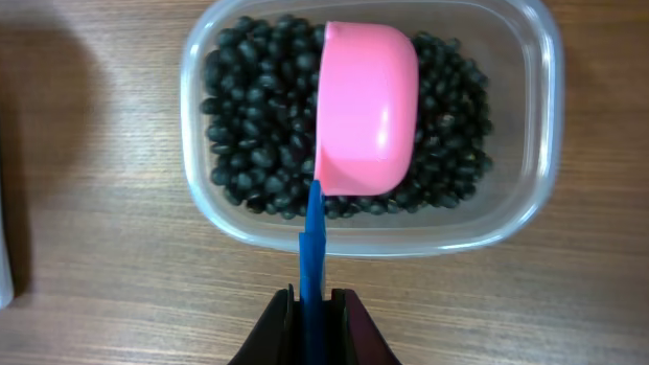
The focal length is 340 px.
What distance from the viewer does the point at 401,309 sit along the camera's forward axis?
22.2 centimetres

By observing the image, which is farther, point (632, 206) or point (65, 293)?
point (65, 293)

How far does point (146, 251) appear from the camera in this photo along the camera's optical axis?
23.5 cm

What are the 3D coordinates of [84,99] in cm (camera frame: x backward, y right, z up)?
(-23.1, -16.8, 5.8)

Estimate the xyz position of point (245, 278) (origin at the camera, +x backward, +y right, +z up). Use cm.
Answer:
(-23.0, -5.4, -6.6)

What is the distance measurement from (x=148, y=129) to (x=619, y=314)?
32.4 centimetres

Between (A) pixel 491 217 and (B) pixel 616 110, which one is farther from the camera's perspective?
(B) pixel 616 110

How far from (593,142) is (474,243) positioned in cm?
12.2

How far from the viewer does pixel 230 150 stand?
0.514 ft

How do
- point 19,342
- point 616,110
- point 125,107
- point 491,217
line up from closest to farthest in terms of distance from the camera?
point 491,217 < point 616,110 < point 125,107 < point 19,342

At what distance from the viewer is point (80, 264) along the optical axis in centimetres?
24.1

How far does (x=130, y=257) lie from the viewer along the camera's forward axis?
0.777 ft

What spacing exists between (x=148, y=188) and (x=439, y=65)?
0.657 feet

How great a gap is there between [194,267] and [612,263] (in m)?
0.267

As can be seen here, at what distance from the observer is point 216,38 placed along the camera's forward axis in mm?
148

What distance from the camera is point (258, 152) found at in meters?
0.156

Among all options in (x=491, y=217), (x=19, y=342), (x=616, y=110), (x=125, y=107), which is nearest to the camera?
(x=491, y=217)

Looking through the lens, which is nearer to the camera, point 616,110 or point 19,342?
point 616,110

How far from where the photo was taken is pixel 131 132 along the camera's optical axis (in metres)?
0.230

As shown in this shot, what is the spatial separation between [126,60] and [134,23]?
25 mm

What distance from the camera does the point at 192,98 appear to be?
0.150m

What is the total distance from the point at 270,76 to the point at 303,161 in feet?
0.135

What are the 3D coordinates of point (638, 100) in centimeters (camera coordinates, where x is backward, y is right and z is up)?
(-20.1, 18.3, 4.8)
